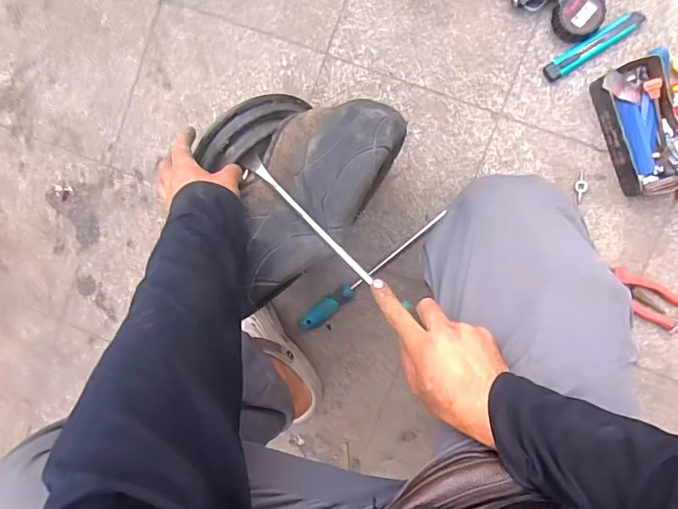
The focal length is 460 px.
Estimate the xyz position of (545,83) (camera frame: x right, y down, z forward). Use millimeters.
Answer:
(327, -271, 731)

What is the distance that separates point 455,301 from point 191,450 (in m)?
0.349

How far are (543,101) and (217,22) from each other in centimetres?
55.0

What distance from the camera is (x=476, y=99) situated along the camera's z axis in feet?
2.437

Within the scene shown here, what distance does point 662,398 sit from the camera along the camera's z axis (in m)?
0.753

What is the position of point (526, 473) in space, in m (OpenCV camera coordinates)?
(0.145, 0.169, 0.356)

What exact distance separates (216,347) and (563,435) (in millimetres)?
271

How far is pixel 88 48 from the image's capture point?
79.6cm

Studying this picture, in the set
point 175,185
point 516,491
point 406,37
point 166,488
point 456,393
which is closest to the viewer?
point 166,488

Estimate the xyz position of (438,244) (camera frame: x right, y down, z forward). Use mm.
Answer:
(124, -12, 574)

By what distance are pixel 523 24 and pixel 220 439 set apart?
0.747 meters

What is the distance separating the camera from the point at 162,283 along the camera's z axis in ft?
1.189

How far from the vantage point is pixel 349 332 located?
30.77 inches

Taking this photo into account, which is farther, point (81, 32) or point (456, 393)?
point (81, 32)

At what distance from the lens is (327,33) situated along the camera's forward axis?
0.755 meters

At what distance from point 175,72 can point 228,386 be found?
641mm

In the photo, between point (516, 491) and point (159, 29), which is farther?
point (159, 29)

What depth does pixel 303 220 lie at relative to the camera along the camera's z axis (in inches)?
20.58

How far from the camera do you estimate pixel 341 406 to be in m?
0.794

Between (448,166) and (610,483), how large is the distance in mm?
528

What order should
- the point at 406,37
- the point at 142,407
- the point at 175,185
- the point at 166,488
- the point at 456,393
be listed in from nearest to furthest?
the point at 166,488
the point at 142,407
the point at 456,393
the point at 175,185
the point at 406,37

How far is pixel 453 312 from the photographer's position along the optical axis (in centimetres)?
52.6

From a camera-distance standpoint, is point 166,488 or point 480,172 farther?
point 480,172
